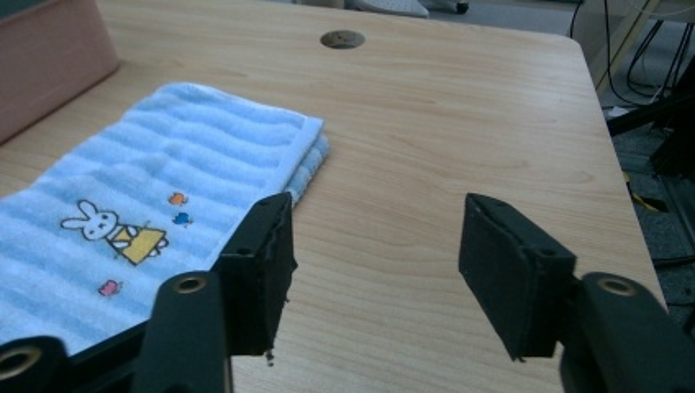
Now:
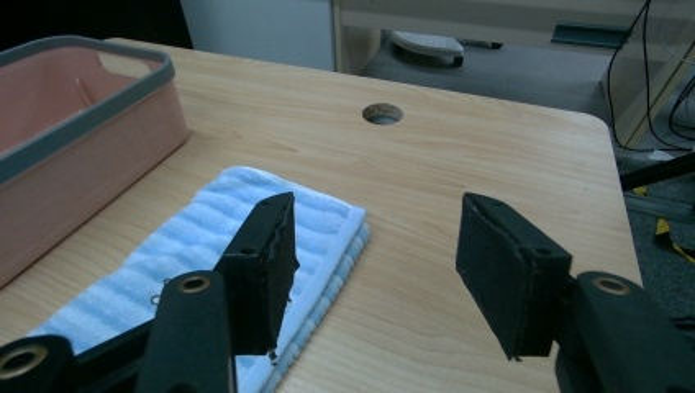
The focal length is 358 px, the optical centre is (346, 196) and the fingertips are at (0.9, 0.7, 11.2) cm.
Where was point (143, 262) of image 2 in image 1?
[50, 183]
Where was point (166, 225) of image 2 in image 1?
[84, 145]
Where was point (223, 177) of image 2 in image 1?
[157, 94]
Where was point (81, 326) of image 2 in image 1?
out of view
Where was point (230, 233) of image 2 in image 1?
[164, 152]
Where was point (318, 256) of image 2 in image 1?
[268, 169]
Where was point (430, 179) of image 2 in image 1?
[396, 96]
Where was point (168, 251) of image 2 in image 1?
[83, 171]
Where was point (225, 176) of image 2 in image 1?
[159, 92]
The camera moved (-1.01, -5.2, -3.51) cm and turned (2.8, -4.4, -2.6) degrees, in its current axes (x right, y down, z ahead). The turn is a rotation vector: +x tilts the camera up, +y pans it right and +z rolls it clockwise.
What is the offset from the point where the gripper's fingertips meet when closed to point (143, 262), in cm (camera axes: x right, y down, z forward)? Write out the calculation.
Same point in image 1: (50, 183)
Lens distortion: small
Corrected for the turn = (50, 183) rotated by (-2.8, 4.4, 2.6) degrees = (94, 189)
Disparity in y = 189 − 262 = -73 px
Pixels from centre = 189 − 196 = -7 px
Depth = (focal length × move down − pixels from centre × move ahead) ÷ disparity = (358 × (-5.2) − (-7) × (-3.51)) ÷ (-73) = (-1861.6 − 24.57) ÷ (-73) = -1886.17 ÷ (-73) = 25.8 cm
Right of the camera ≈ -14.8 cm
Down from the camera ≈ 4.9 cm
From the fingertips = (right, down, depth) − fingertips = (-14.8, 4.9, 25.8) − (0.9, 0.7, 11.2) = (-15.7, 4.2, 14.6) cm
Between the fingers? no
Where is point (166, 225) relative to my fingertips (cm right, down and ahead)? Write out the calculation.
Same point in image 1: (84, 145)
Lens distortion: small
Corrected for the turn = (84, 145) rotated by (-2.8, 4.4, 2.6) degrees = (127, 154)
Disparity in y = 154 − 225 = -71 px
Pixels from centre = 154 − 196 = -42 px
Depth = (focal length × move down − pixels from centre × move ahead) ÷ disparity = (358 × (-5.2) − (-42) × (-3.51)) ÷ (-71) = (-1861.6 − 147.42) ÷ (-71) = -2009.02 ÷ (-71) = 28.3 cm
Right of the camera ≈ -14.4 cm
Down from the camera ≈ 2.3 cm
From the fingertips = (right, down, depth) − fingertips = (-14.4, 2.3, 28.3) − (0.9, 0.7, 11.2) = (-15.3, 1.6, 17.1) cm
Between the fingers? no
